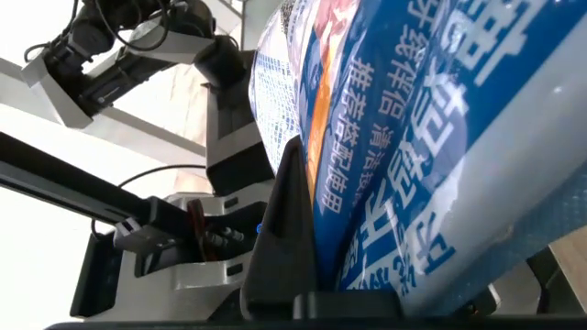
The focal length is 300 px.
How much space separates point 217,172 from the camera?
1.639ft

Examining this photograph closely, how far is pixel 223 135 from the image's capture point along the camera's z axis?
1.726 ft

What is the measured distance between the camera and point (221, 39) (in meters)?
0.558

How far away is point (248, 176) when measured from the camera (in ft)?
1.639

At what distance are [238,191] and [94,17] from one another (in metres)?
0.349

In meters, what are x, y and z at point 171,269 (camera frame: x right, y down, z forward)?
(-0.164, 0.145, 0.401)

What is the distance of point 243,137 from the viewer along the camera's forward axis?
0.498m

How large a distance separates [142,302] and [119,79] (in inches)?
15.11

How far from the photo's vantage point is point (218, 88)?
1.998 feet

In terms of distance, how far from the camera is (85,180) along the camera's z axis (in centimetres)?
29.6

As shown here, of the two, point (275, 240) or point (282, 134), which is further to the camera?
point (282, 134)

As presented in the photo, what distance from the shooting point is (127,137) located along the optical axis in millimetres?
1819

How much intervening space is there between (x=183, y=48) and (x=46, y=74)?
0.244 meters

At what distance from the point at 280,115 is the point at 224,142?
1.323ft

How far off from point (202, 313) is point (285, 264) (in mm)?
394

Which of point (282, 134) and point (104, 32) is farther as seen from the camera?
point (104, 32)

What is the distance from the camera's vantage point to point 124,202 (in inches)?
13.00

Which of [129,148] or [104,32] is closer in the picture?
[104,32]

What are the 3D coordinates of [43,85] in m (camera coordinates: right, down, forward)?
(-0.441, -0.135, 0.521)

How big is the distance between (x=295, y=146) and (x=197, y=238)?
347 mm

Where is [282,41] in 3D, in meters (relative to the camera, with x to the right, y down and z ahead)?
(-0.004, -0.047, 0.116)

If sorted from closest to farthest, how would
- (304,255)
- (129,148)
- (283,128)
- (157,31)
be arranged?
(304,255) < (283,128) < (157,31) < (129,148)

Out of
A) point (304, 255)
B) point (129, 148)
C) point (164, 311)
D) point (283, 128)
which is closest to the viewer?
point (304, 255)
